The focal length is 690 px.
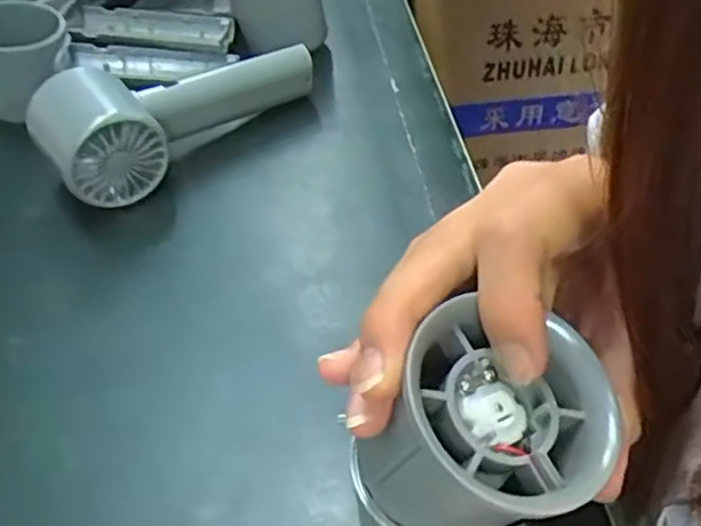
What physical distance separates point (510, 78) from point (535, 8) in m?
0.06

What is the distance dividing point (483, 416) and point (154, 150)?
0.800 feet

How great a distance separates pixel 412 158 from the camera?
38.7 cm

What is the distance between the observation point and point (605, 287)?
198 millimetres

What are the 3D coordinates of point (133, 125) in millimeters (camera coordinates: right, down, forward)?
(-105, -67, 336)

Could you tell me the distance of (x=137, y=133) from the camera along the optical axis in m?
0.34

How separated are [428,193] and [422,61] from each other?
0.13 metres

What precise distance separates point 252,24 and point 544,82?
10.62 inches

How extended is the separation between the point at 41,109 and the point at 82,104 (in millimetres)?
22

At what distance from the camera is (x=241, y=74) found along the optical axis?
392mm

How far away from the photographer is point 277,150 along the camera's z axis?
0.40 m

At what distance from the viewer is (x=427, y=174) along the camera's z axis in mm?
376

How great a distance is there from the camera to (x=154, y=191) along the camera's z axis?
1.216 feet

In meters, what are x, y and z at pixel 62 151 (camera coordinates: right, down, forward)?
(-0.141, -0.055, 0.340)

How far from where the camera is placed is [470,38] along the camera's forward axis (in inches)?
21.96

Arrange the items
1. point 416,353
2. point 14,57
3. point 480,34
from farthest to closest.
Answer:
point 480,34 > point 14,57 > point 416,353

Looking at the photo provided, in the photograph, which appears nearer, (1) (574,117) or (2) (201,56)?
(2) (201,56)

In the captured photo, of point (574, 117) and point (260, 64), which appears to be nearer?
point (260, 64)

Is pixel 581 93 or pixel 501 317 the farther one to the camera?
pixel 581 93

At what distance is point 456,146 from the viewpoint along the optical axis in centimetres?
38.9

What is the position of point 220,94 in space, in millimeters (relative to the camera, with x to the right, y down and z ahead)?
(-73, -95, 388)

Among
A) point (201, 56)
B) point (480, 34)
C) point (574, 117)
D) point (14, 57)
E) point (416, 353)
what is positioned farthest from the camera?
point (574, 117)

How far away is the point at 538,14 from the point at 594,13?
4.3 centimetres
